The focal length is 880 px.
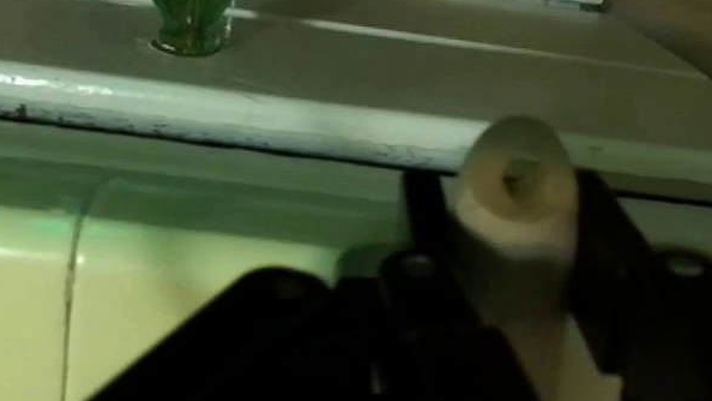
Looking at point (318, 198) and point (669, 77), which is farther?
point (669, 77)

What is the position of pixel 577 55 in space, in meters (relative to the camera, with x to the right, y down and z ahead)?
(0.101, -0.066, 0.400)

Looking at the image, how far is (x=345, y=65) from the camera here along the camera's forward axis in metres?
0.317

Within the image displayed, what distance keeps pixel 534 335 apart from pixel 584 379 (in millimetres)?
26

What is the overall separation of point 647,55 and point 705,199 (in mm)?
153

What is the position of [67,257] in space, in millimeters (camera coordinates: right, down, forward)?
(-55, 11, 167)

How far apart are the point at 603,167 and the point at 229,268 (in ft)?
0.490

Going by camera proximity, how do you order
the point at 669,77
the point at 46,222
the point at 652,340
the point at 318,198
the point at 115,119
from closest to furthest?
the point at 652,340, the point at 46,222, the point at 318,198, the point at 115,119, the point at 669,77

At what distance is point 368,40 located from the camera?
1.186 feet

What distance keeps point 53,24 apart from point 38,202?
15.9cm

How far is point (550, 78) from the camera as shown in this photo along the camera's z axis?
1.147 feet

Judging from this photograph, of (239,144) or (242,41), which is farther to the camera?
(242,41)

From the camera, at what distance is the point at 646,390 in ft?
0.406

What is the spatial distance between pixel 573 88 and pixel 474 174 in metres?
0.196

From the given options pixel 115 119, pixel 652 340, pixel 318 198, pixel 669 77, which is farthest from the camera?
pixel 669 77

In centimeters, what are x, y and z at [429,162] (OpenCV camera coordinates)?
(2.3, -1.2, 27.1)

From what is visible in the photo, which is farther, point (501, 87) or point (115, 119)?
point (501, 87)

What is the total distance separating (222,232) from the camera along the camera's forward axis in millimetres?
174

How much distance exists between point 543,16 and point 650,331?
400 mm

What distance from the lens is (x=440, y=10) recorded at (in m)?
0.458

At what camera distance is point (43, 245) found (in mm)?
167

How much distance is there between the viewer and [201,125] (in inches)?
10.48

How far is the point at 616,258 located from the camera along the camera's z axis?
0.137 m
